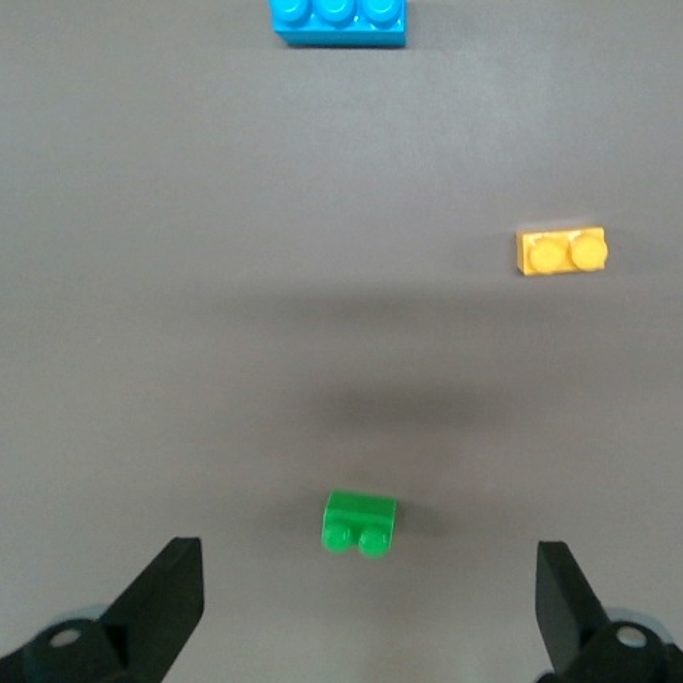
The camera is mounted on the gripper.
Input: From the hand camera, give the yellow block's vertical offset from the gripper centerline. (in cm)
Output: 10.5 cm up in the wrist view.
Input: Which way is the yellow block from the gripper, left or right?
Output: Right, as far as I can tell.
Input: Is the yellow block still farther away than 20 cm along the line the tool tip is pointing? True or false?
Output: true
